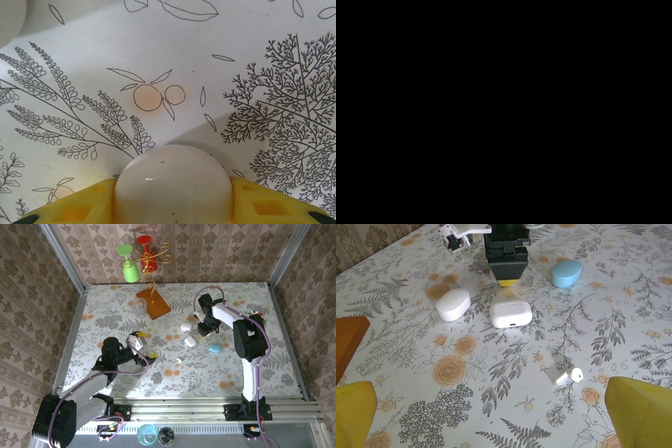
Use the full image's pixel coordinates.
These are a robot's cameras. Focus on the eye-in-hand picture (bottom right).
### How much is the width of the white pebble-shaped case at (x=453, y=304)?
about 5.8 cm

### What's the actual width across the pale blue case at (x=566, y=273)?
about 4.8 cm

### How long do you think the white boxy case at (x=510, y=314) is?
about 5.9 cm

### Figure out whether the pale blue case at (x=566, y=273) or the white boxy case at (x=510, y=314) is nearer the camera.
the white boxy case

